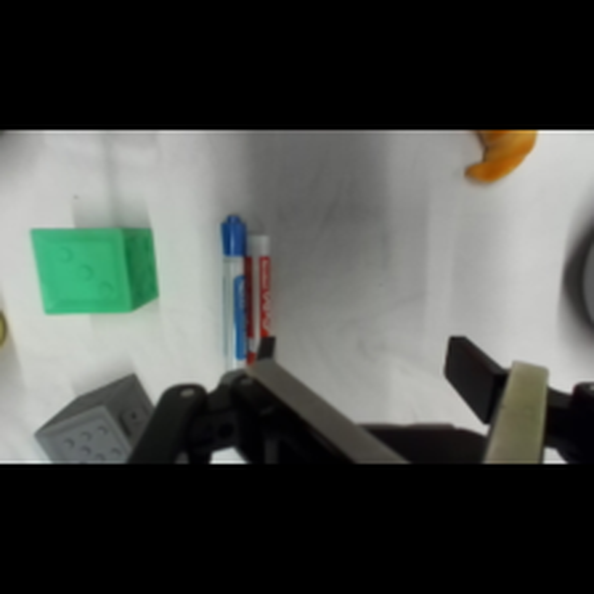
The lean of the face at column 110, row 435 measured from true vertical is 88 deg.
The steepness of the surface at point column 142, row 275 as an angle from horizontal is 88 deg.
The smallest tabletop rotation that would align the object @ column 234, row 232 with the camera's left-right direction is 88 deg.
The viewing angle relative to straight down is 11 deg.
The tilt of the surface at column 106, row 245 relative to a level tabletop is 3 deg.
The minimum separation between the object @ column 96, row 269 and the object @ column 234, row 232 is 50 millimetres.
